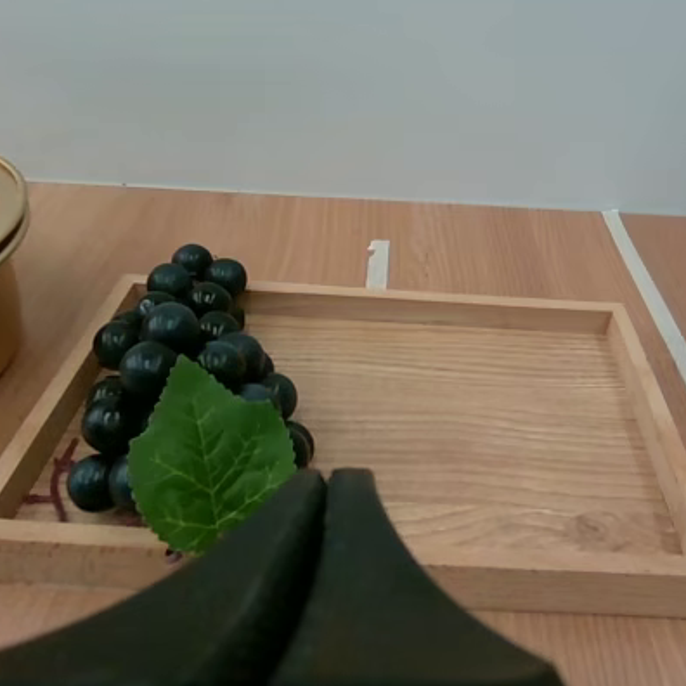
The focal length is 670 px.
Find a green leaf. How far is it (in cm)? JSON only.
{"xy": [213, 454], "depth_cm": 22.1}
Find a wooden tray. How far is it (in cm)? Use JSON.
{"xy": [510, 421], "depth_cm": 29.9}
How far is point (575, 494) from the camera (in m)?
0.27
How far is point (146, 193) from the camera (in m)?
0.47
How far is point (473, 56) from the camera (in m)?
0.43
